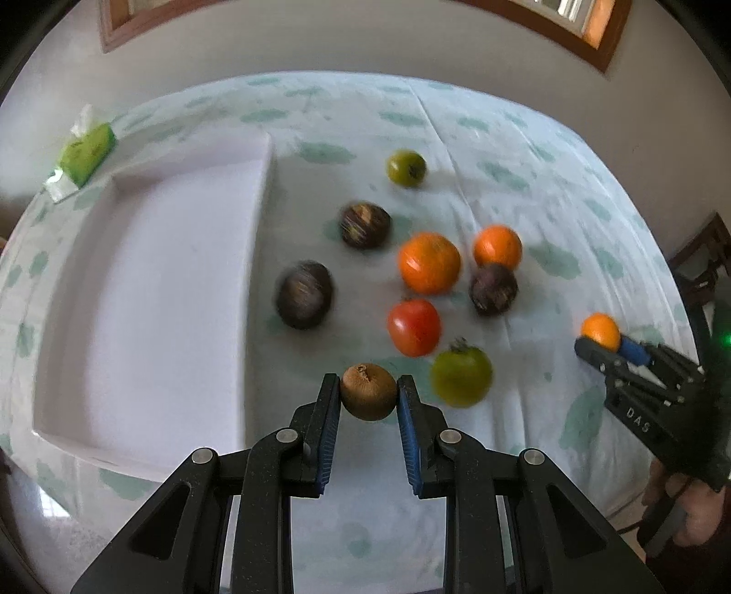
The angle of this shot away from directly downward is 29 deg.
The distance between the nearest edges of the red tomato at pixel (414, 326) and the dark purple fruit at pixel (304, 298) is 3 centimetres.
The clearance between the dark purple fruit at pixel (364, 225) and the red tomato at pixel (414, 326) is 6 centimetres.
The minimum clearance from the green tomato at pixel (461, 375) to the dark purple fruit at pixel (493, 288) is 4 centimetres.
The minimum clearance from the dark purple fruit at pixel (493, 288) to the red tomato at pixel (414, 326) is 4 centimetres.
